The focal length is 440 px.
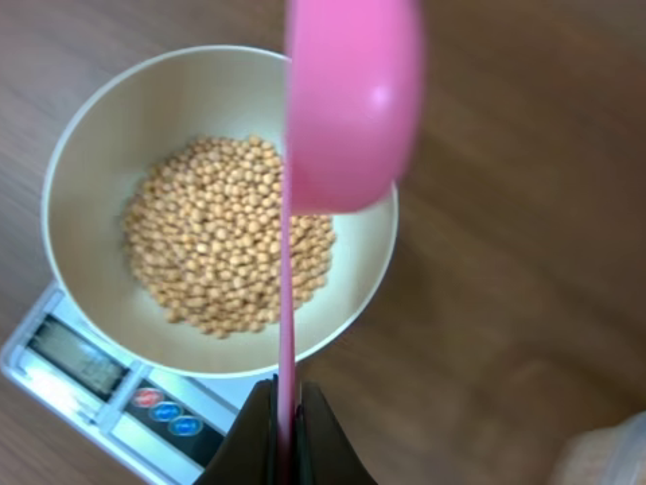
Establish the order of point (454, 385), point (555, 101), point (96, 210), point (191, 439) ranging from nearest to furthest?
point (96, 210), point (191, 439), point (454, 385), point (555, 101)

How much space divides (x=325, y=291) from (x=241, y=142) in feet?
0.35

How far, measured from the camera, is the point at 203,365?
19.3 cm

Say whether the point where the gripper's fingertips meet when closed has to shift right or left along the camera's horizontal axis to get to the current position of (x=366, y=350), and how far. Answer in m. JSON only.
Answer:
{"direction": "right", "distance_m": 0.037}

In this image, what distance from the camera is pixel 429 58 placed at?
14.53 inches

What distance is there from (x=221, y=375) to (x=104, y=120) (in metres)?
0.14

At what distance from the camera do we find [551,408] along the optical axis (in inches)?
11.92

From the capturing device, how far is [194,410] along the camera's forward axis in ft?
0.83

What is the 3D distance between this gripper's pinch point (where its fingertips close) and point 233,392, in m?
0.18

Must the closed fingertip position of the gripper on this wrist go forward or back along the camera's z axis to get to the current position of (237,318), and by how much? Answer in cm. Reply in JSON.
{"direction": "forward", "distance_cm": 14.3}

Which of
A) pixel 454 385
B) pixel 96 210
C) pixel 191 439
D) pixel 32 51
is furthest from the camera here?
pixel 32 51

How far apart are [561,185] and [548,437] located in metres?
0.18

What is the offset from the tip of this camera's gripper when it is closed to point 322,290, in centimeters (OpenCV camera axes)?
(0.7, -0.7, 15.8)

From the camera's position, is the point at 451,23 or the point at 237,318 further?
the point at 451,23

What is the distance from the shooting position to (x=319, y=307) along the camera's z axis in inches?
9.45

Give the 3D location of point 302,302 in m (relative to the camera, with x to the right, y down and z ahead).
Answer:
(-0.013, 0.035, 0.252)

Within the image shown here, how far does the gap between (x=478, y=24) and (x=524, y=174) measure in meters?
0.14

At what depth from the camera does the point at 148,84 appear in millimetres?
223

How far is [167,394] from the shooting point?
25.3 centimetres

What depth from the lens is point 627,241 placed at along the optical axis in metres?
0.35

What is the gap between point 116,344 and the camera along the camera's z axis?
0.18 m

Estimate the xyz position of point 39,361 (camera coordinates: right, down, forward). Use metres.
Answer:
(-0.172, 0.072, 0.250)

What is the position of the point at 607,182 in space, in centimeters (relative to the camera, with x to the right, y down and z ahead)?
(22.2, -4.7, 35.9)

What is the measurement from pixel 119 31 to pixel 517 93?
0.33m

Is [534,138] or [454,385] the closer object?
[454,385]

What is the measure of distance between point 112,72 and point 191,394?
9.87 inches
